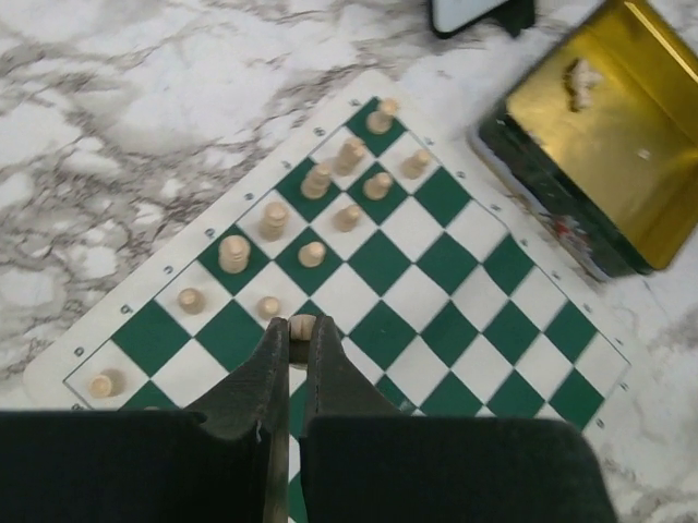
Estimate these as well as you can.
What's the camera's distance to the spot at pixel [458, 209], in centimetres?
roughly 37.0 centimetres
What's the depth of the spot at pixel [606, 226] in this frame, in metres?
roughly 0.341 metres
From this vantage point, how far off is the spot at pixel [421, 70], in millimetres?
roughly 384 millimetres
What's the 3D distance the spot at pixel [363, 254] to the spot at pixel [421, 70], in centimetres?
roughly 16.1 centimetres
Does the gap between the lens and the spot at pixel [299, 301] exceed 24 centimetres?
yes
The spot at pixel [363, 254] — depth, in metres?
roughly 0.345 metres
